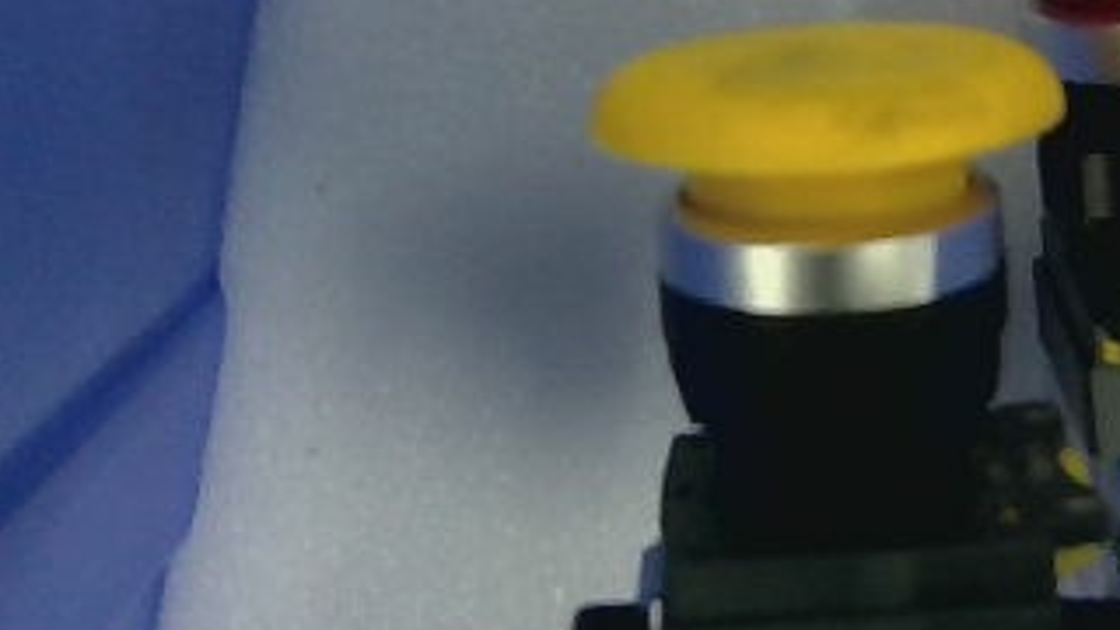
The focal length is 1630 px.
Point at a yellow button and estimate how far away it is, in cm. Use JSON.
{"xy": [813, 131], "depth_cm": 13.4}
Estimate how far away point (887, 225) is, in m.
0.138
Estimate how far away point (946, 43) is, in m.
0.147
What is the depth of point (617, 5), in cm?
18.5
